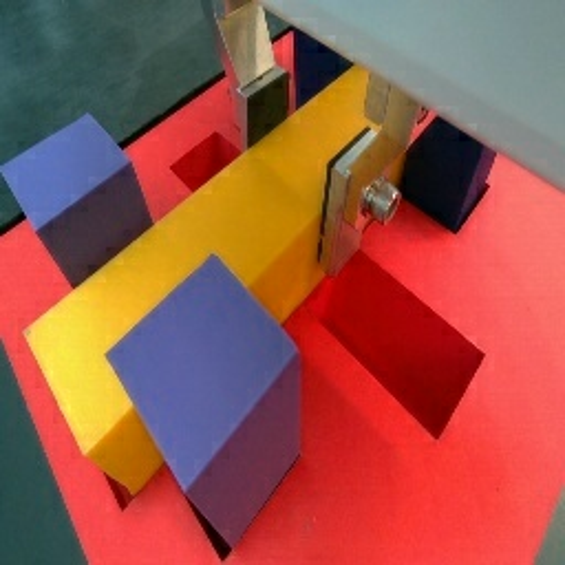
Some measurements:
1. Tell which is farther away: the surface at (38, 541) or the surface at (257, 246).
the surface at (38, 541)
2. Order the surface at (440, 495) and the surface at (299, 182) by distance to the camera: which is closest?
the surface at (440, 495)
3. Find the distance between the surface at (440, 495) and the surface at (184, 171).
17.3 cm
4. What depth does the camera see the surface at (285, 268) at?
11.9 cm
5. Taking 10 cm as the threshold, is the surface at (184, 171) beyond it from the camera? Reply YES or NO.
YES
